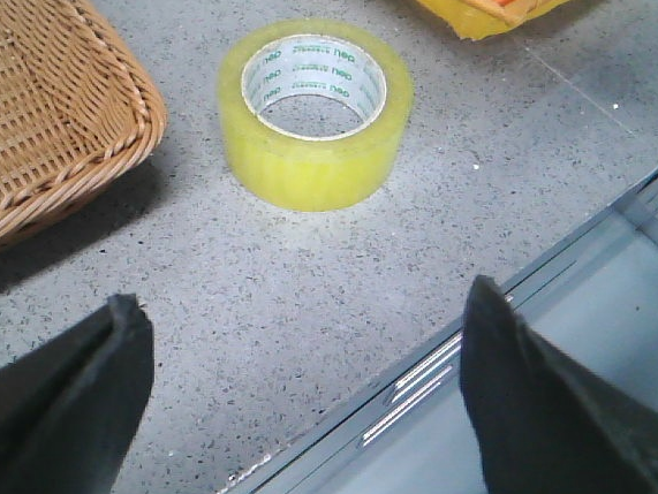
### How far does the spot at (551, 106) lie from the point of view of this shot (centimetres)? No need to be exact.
Maybe 38cm.

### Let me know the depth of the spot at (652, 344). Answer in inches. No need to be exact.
46in from the camera.

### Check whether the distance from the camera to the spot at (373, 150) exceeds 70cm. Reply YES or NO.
NO

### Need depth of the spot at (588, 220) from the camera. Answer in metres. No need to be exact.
That's 0.34m.

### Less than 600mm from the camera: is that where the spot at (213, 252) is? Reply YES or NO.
YES

